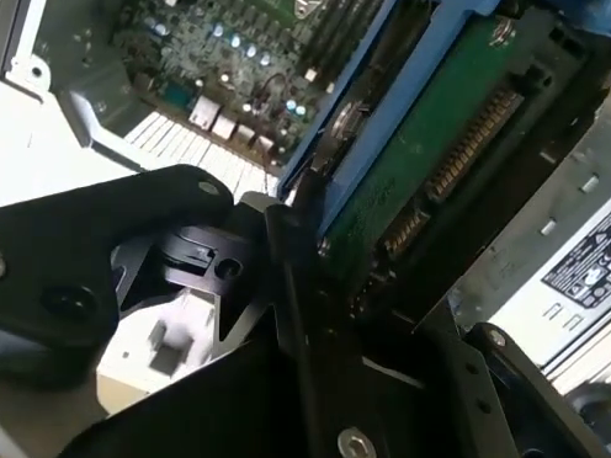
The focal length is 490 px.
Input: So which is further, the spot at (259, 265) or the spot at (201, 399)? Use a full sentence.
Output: For the spot at (259, 265) versus the spot at (201, 399), the deeper object is the spot at (259, 265).
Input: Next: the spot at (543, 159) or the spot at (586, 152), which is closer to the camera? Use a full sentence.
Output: Checking the spot at (543, 159) against the spot at (586, 152), the one with less depth is the spot at (543, 159).
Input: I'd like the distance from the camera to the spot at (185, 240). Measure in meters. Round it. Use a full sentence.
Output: The spot at (185, 240) is at a depth of 0.11 metres.
